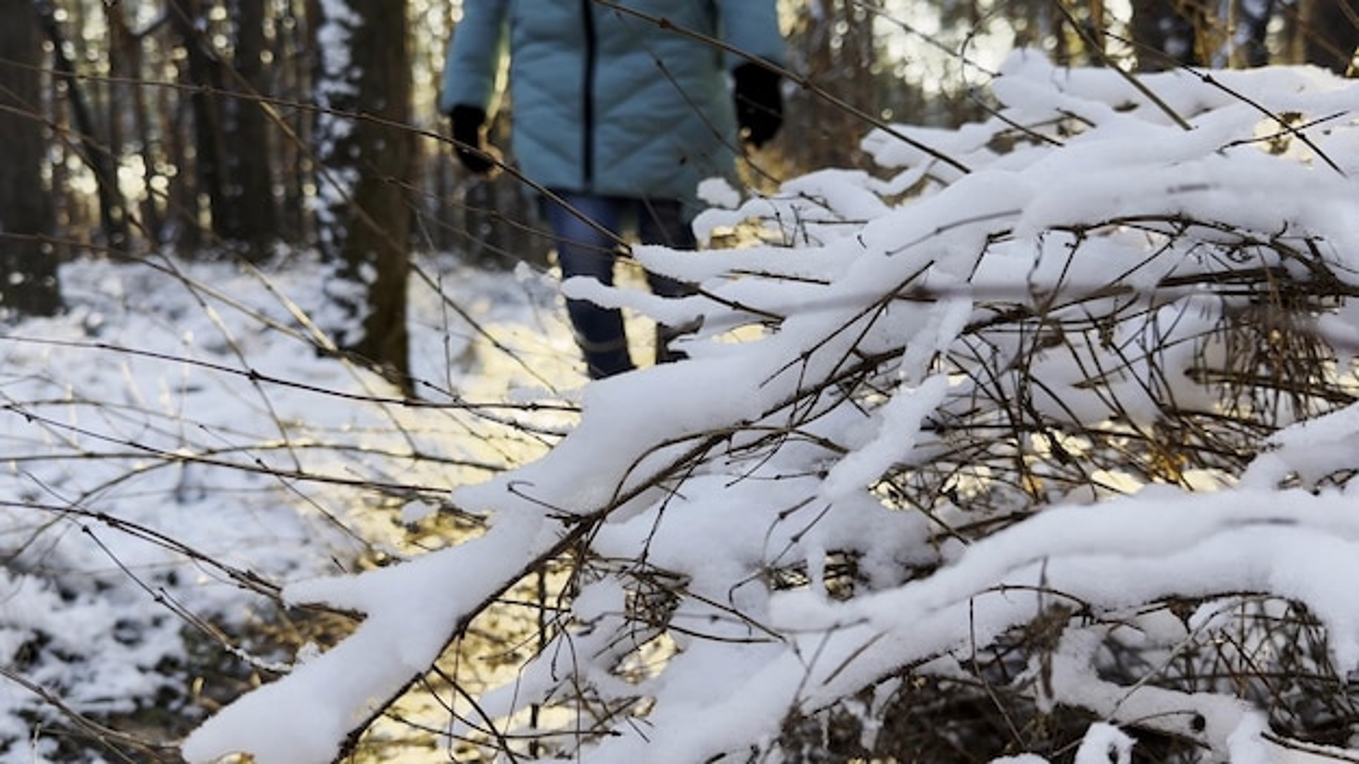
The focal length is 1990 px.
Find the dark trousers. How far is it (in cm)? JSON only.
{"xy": [598, 261], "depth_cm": 439.0}
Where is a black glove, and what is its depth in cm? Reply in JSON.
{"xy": [758, 103], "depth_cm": 428.5}
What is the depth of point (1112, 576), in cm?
260.6
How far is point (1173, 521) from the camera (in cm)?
244.8
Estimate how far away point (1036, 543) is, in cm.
243.9
